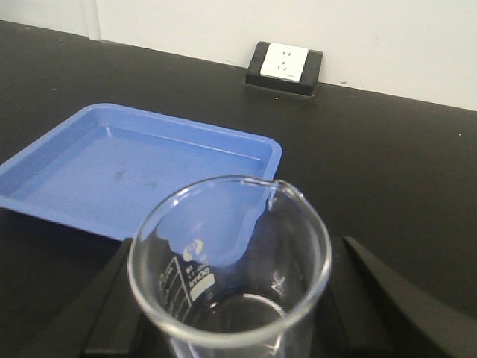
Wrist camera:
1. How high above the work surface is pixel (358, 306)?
approximately 251 millimeters
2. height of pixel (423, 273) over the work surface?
approximately 0 millimeters
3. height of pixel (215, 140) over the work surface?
approximately 16 millimeters
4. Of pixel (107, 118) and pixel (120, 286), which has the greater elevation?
pixel (120, 286)
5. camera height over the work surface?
approximately 325 millimeters
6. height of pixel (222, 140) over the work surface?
approximately 18 millimeters
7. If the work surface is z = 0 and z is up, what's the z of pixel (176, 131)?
approximately 18 millimeters
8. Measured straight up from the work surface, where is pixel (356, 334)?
approximately 253 millimeters
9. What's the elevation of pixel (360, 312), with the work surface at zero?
approximately 251 millimeters
